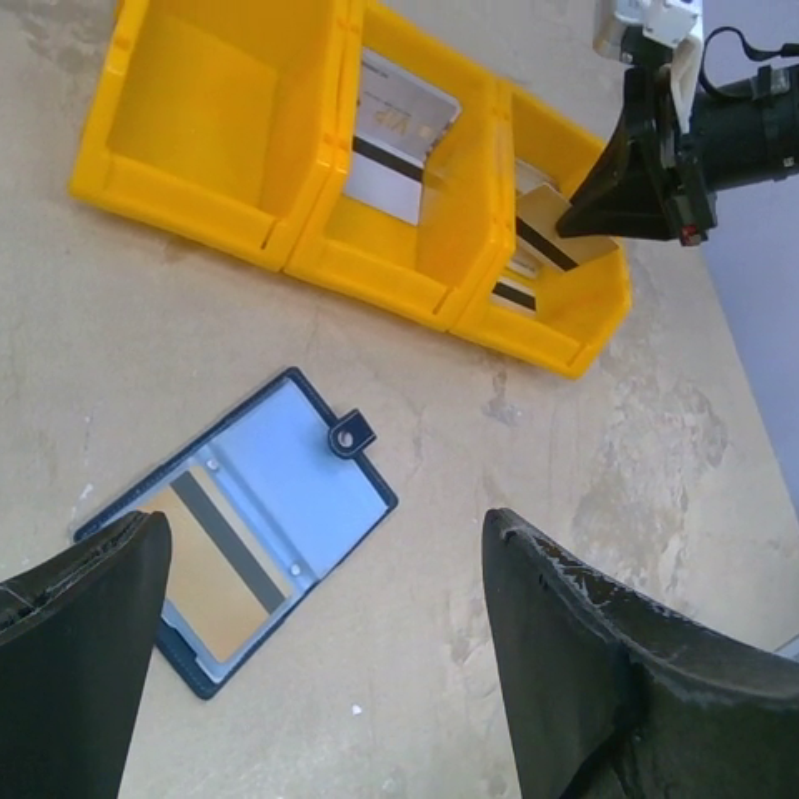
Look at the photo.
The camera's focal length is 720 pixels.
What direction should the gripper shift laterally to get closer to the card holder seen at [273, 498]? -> left
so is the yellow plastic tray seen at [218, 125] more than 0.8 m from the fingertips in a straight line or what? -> no
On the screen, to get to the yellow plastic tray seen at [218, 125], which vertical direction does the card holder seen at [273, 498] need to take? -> up
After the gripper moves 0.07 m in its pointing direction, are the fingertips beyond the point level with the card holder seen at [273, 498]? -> no
